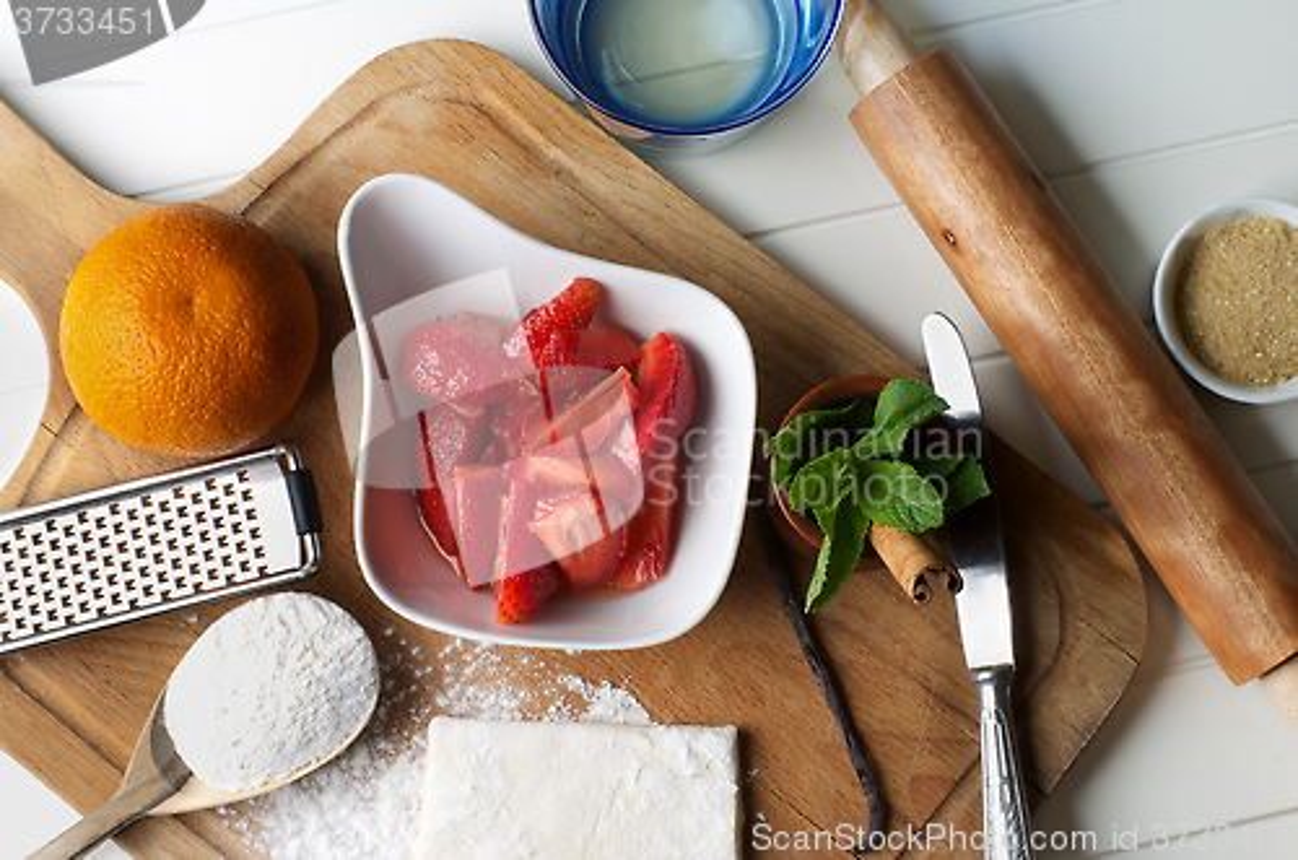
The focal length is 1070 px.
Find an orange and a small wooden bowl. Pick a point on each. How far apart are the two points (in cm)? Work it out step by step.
Orange: pixel (188, 331), depth ≈ 31.6 cm
Small wooden bowl: pixel (787, 515), depth ≈ 32.0 cm
Difference in the image plane ≈ 18.7 cm
Depth difference = 32.0 - 31.6 = 0.4 cm
Total distance = √(difference in the image plane² + depth difference²) = √(18.7² + 0.4²) = 18.7 cm
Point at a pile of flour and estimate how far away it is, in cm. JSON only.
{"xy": [271, 689], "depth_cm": 34.3}
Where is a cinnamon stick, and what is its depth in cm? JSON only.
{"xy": [915, 562], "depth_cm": 29.2}
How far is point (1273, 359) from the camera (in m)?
0.36
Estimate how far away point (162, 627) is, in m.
0.36
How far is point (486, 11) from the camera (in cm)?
38.9
